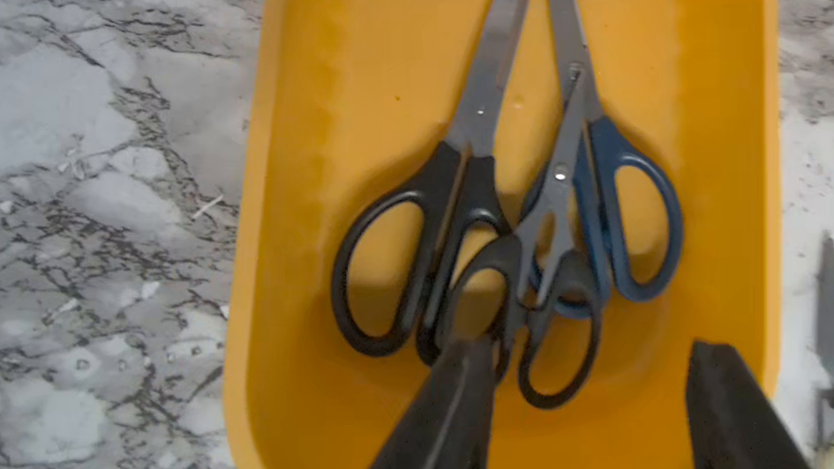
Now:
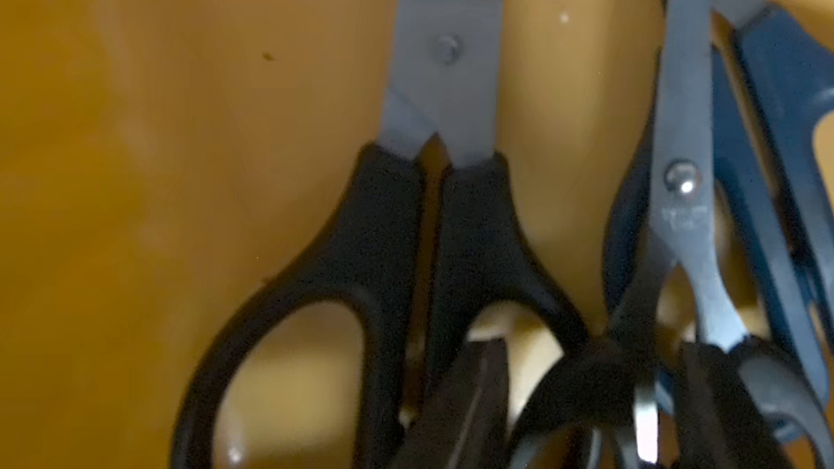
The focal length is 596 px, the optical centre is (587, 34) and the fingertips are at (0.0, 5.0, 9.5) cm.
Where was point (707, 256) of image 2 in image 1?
[564, 208]
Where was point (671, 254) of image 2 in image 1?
[549, 203]
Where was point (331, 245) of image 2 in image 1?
[419, 179]
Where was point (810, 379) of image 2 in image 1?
[601, 287]
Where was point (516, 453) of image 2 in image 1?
[471, 275]
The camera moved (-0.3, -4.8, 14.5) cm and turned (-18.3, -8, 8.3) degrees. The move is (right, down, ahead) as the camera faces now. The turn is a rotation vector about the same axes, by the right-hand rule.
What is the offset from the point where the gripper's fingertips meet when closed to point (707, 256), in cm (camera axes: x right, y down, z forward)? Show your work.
Same point in image 1: (564, 208)
Lens distortion: small
Corrected for the turn = (564, 208) rotated by (18.3, 8, -8.3) degrees = (658, 9)
Shift in y = 9 - 256 = -247 px
Pixels from centre = 9 - 34 = -25 px
Depth = (focal length * move down - pixels from centre * move ahead) / shift = (596 * (-4.8) - (-25) * 14.5) / (-247) = (-2860.8 - (-362.5)) / (-247) = -2498.3 / (-247) = 10.1 cm
Right of the camera ≈ 2.0 cm
Down from the camera ≈ 3.5 cm
From the fingertips = (right, down, depth) - fingertips = (2.0, 3.5, 10.1) - (0.0, 5.0, 9.5) = (2.0, -1.5, 0.6) cm
Is that point where the fingertips would close? maybe
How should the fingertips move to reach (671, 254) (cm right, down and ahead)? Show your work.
Same point in image 1: (549, 203)
Lens distortion: small
Corrected for the turn = (549, 203) rotated by (18.3, 8, -8.3) degrees = (643, 6)
Shift in y = 6 - 254 = -248 px
Pixels from centre = 6 - 34 = -28 px
Depth = (focal length * move down - pixels from centre * move ahead) / shift = (596 * (-4.8) - (-28) * 14.5) / (-248) = (-2860.8 - (-406)) / (-248) = -2454.8 / (-248) = 9.9 cm
Right of the camera ≈ 1.4 cm
Down from the camera ≈ 3.4 cm
From the fingertips = (right, down, depth) - fingertips = (1.4, 3.4, 9.9) - (0.0, 5.0, 9.5) = (1.4, -1.6, 0.4) cm
Is that point where the fingertips would close? maybe
